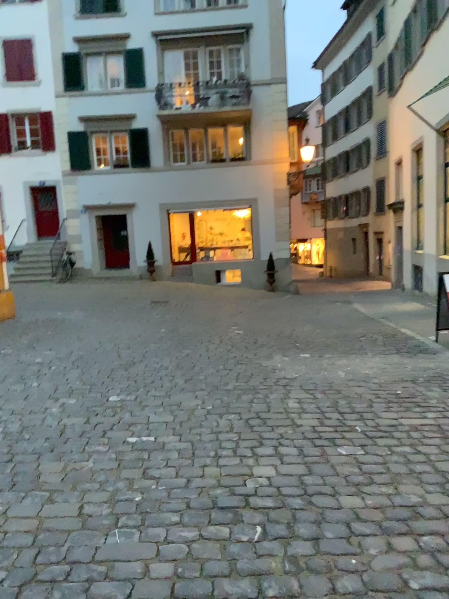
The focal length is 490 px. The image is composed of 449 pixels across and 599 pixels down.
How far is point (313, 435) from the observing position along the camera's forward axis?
11.2 ft

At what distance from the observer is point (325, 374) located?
16.3 feet

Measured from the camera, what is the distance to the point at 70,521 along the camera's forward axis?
2334 mm

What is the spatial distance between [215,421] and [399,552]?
5.86ft

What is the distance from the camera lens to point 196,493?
260 cm

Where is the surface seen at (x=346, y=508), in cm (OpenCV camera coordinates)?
(61, 106, 245)

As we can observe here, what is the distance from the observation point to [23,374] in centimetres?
482

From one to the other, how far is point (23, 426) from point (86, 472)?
985 millimetres

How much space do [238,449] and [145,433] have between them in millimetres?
700

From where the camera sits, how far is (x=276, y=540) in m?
2.19

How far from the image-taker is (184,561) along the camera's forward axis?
205 cm

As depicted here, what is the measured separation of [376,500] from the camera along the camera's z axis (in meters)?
2.53

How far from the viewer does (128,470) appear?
9.41 feet

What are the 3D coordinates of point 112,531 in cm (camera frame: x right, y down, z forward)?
(-51, 109, 226)

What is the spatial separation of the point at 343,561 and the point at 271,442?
126cm

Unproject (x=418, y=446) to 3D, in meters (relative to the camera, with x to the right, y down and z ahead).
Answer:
(1.28, 1.01, 3.24)
